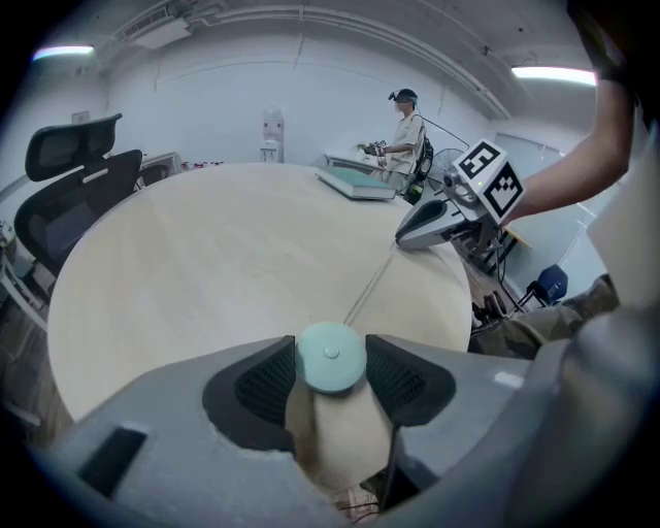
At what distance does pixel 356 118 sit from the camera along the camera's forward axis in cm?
192.4

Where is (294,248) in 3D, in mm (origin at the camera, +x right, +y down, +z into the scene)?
(-47, -15, 203)

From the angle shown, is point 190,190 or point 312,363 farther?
point 190,190

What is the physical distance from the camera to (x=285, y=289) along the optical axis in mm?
151

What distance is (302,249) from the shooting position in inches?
8.07

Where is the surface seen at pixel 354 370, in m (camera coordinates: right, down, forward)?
(0.015, 0.068, 0.083)

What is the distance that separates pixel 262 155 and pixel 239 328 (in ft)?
8.60

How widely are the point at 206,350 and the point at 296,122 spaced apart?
283.8 cm

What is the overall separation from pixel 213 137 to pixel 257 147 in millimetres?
775

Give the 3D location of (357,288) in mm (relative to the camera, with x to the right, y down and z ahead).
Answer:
(30, 31, 167)

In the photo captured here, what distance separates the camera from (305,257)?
193mm

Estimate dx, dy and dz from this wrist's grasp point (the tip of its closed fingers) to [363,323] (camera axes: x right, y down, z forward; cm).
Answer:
(2.3, 0.5, 2.4)

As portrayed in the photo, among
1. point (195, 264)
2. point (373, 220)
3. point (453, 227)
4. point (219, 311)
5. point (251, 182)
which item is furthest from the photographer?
point (251, 182)

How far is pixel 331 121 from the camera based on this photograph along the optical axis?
1933 millimetres

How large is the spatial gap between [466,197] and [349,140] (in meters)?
2.71

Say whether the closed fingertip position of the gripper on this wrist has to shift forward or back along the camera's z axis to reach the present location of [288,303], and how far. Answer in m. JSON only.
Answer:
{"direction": "forward", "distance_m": 0.029}

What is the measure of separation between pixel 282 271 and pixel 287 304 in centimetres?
4.4

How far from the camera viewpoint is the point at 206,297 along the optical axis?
0.12 metres

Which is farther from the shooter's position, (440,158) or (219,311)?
(440,158)

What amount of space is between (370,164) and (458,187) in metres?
2.22

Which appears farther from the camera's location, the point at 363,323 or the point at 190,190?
the point at 190,190

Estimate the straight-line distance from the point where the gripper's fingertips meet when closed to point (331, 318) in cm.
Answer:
2.5

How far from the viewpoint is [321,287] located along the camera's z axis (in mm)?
161

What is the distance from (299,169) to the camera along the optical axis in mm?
658

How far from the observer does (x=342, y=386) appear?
7.7cm

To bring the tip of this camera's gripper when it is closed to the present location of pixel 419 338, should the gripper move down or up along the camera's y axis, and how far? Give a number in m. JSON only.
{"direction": "down", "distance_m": 0.026}

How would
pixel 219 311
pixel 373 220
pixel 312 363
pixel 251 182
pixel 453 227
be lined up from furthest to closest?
pixel 251 182 → pixel 373 220 → pixel 453 227 → pixel 219 311 → pixel 312 363
